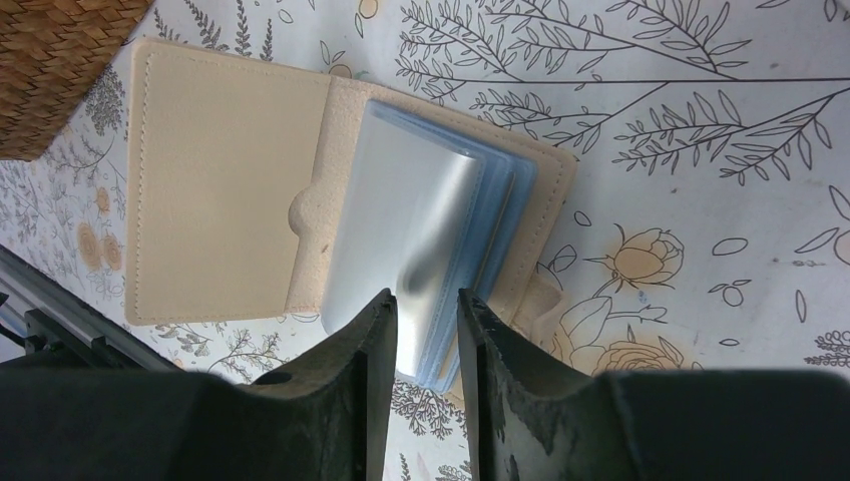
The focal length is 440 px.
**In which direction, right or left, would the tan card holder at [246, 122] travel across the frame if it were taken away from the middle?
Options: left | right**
left

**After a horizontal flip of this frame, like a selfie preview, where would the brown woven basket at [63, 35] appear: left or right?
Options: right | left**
right

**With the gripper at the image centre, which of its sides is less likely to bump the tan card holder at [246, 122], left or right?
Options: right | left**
right

